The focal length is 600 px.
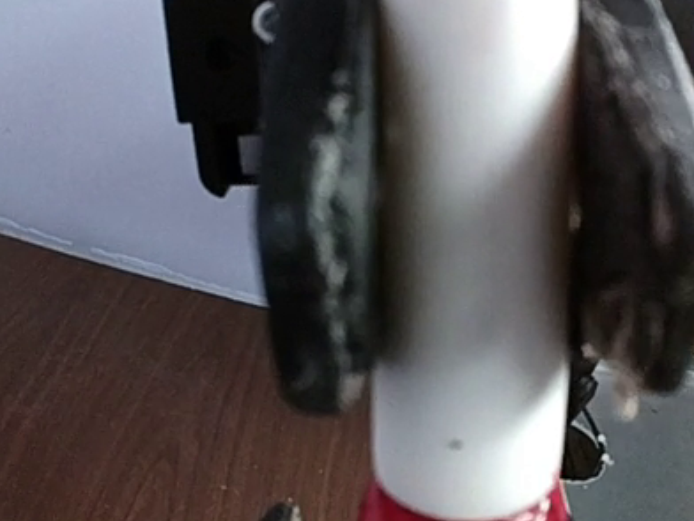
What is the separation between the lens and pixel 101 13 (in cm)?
60.4

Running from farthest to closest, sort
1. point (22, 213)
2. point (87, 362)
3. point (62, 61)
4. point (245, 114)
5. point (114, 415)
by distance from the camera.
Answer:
point (22, 213) → point (62, 61) → point (87, 362) → point (114, 415) → point (245, 114)

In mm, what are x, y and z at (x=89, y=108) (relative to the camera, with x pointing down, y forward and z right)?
(-175, 655, -311)

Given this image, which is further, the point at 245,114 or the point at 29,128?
the point at 29,128

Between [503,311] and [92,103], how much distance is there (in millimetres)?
716

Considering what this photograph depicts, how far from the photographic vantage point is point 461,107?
0.112 ft

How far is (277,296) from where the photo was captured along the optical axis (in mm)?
30

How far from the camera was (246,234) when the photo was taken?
708mm

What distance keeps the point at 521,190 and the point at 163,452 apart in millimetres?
503

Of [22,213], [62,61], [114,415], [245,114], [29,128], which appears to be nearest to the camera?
[245,114]

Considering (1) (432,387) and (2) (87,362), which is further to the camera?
(2) (87,362)

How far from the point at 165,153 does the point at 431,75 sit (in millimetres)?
682

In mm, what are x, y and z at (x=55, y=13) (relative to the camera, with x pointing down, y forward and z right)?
(-282, 607, -350)

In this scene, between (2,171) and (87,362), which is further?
(2,171)

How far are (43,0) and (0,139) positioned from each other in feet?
0.625

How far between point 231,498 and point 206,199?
35.9 cm

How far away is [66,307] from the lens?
0.605 metres

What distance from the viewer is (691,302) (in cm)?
2.8

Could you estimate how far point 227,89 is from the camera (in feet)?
0.342

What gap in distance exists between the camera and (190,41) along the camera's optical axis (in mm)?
100

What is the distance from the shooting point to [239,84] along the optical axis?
0.103 meters

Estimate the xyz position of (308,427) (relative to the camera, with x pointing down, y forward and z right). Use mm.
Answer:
(157, 547, -37)
